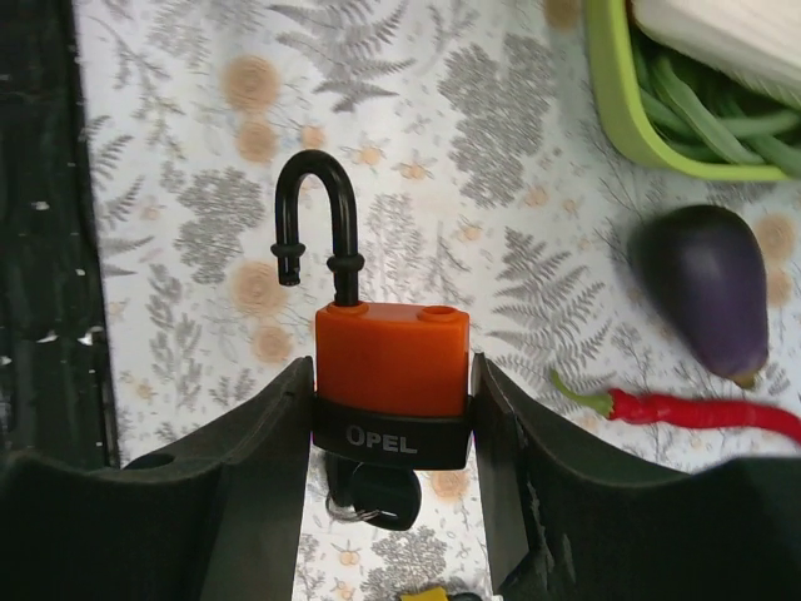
Roughly how long would you say the eggplant is, in inches?
roughly 4.7 inches
